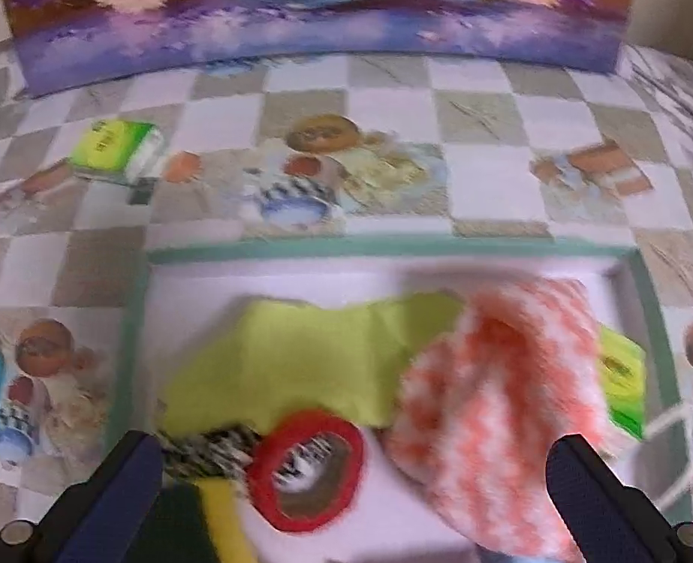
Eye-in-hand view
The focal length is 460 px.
How far from the camera would you say the orange-and-white fluffy cloth @ [492, 408] is in meters? Round it. Answer in JSON.

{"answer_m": 0.17}

Depth reading at point [643, 90] in meters? Round it. Answer in JSON.

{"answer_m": 0.34}

Is the camera closer to the black-and-white checked strip @ [209, 455] than to the yellow-green cloth @ [312, 352]? Answer in JSON.

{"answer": true}

what is distance of point [618, 260] to the camera
Give it in meters. Round it. Answer in JSON.

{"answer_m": 0.25}

Which has the larger depth value, the shallow green-rimmed tray @ [653, 318] or point [632, 547]? Answer in JSON.

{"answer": "shallow green-rimmed tray @ [653, 318]"}

Next: point [179, 272] or point [452, 389], which is closer to the camera? Answer in JSON.

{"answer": "point [452, 389]"}

How far from the black-and-white checked strip @ [209, 455] is the shallow green-rimmed tray @ [653, 318] in meters? Round it. Answer in JSON.

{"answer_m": 0.24}

How far does point [64, 215] lie from the point of view of this shot in meters? Round it. Answer in JSON.

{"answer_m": 0.30}

